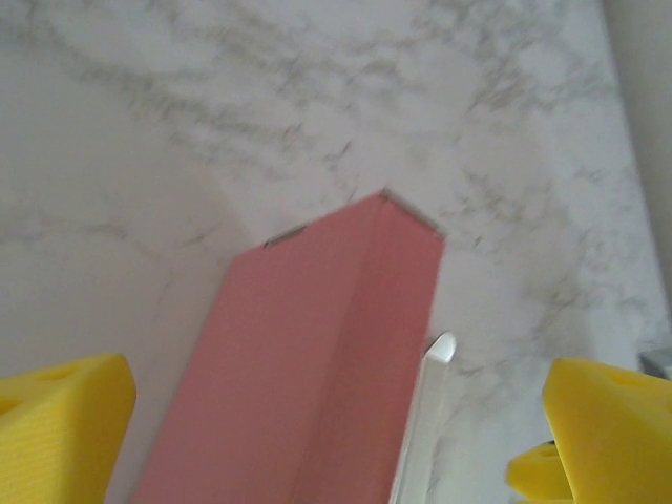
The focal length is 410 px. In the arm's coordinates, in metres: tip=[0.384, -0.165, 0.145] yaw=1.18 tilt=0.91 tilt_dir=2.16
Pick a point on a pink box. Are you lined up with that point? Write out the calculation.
Pink box: pixel (288, 412)
Going straight down, the gripper lands at: (291, 370)
Offset right in the image ≈ 0.000 m
Offset up in the image ≈ -0.012 m
Image right, in the arm's axes = (cos(yaw), sin(yaw)) = (cos(1.18), sin(1.18)) = (0.381, 0.925)
Image up, in the arm's axes = (-sin(yaw), cos(yaw)) = (-0.925, 0.381)
Move = offset right × image right + offset up × image up = 0.000 × (0.381, 0.925) + (-0.012) × (-0.925, 0.381) = (0.011, -0.005) m
New position = tip + move = (0.384, -0.165) + (0.011, -0.005) = (0.395, -0.170) m
Distance to move = √(0.011² + (-0.005)²) = 0.012 m
Lined up (within 0.02 m)? 0.012 < 0.02, so yes
